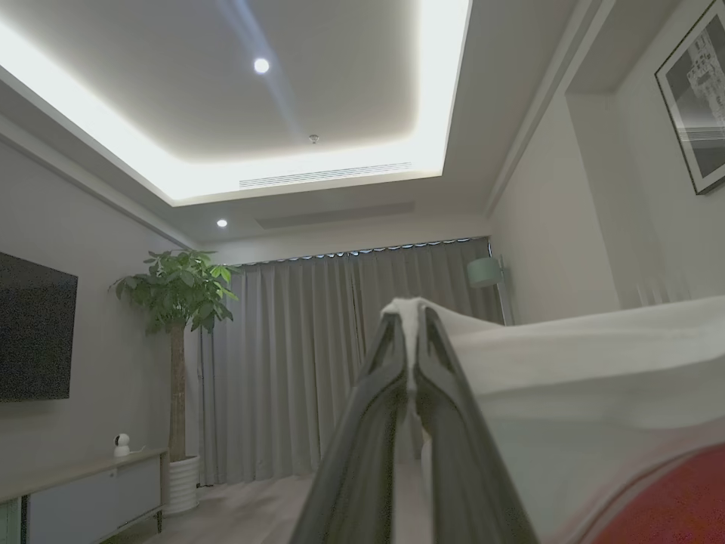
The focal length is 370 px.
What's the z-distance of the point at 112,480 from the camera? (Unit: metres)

About 1.99m.

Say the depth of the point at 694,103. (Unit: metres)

About 1.31m.

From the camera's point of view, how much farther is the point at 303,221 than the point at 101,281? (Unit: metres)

About 1.02m.

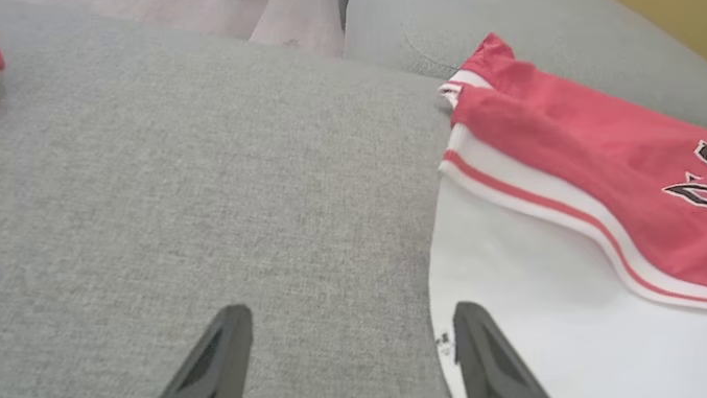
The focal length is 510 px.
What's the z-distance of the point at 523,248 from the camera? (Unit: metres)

About 0.18m.

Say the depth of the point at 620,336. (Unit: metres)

About 0.17m.

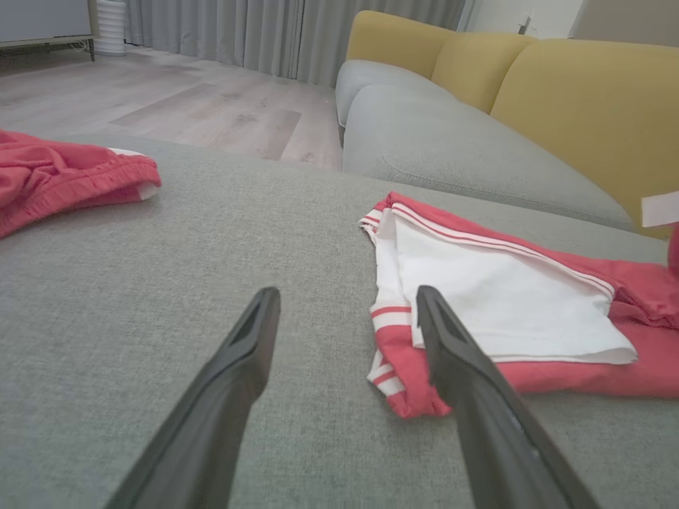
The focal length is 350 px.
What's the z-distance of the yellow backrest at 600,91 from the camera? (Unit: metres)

About 0.90m.

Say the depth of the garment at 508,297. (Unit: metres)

About 0.21m.

